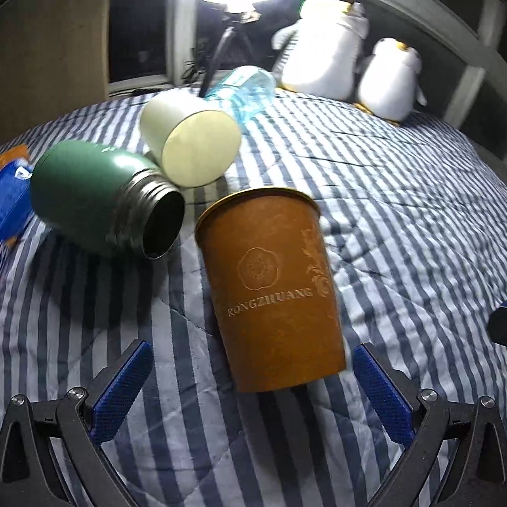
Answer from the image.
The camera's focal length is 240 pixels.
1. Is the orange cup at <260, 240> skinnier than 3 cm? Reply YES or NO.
NO.
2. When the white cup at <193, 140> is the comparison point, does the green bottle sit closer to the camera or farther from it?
Closer.
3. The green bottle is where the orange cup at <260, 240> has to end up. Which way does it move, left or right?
Left.
